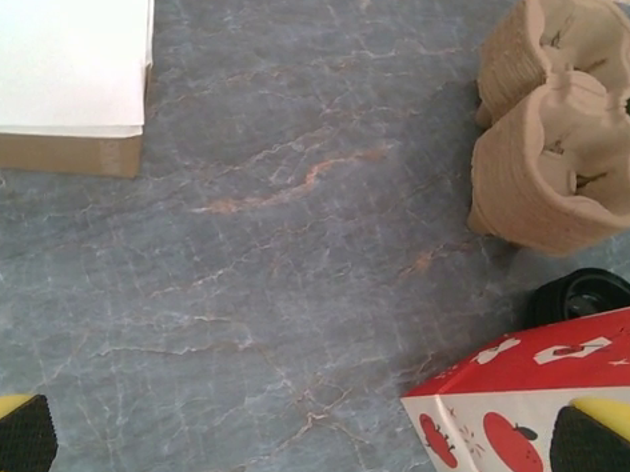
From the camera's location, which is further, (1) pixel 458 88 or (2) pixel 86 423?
(1) pixel 458 88

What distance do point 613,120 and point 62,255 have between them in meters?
0.411

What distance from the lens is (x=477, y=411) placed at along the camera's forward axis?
0.989ft

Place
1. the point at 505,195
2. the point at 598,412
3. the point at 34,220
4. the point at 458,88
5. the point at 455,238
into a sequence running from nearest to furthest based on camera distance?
the point at 598,412
the point at 34,220
the point at 505,195
the point at 455,238
the point at 458,88

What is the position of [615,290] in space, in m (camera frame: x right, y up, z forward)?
(0.237, -0.043, 0.421)

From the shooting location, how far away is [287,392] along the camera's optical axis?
0.362 m

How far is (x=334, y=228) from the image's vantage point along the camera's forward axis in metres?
0.413

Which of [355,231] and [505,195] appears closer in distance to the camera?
[505,195]

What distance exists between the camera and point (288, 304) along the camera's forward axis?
0.382 m

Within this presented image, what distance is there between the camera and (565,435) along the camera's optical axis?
0.092 m

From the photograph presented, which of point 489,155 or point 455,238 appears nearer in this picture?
point 489,155

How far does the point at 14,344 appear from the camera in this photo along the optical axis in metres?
0.317

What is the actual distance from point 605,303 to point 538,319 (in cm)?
6.3

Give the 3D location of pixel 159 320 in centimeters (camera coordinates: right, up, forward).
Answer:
(-10.4, -5.7, 34.9)

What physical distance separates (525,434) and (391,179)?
0.234m

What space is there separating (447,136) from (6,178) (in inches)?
14.17

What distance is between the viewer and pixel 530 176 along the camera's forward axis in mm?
354

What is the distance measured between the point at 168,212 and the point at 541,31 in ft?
1.035

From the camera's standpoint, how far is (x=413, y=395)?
1.220ft

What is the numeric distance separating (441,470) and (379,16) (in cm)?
39.7

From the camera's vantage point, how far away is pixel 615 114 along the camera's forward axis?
401 millimetres

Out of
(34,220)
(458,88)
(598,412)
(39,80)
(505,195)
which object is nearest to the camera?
(598,412)

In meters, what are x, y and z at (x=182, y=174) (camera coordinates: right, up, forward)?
(-0.099, 0.046, 0.387)
